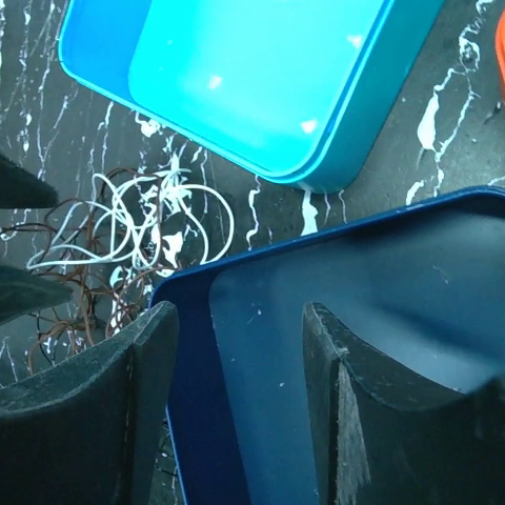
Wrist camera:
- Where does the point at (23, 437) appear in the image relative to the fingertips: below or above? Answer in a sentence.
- The point at (23, 437) appears below the fingertips in the image.
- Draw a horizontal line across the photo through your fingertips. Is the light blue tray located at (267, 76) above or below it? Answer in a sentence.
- In the photo, the light blue tray located at (267, 76) is above the fingertips.
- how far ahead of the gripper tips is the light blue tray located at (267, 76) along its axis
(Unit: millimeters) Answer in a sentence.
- Measured along the approach axis, the fingertips are short of the light blue tray located at (267, 76) by 168 mm.
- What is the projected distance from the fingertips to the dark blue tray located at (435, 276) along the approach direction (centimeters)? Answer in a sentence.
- Projected onto the approach axis, the distance from the fingertips to the dark blue tray located at (435, 276) comes to 5.2 cm.
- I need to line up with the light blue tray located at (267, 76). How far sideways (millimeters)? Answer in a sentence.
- The left-right offset of the light blue tray located at (267, 76) with respect to the end effector is 14 mm right.
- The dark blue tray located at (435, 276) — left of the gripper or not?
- no
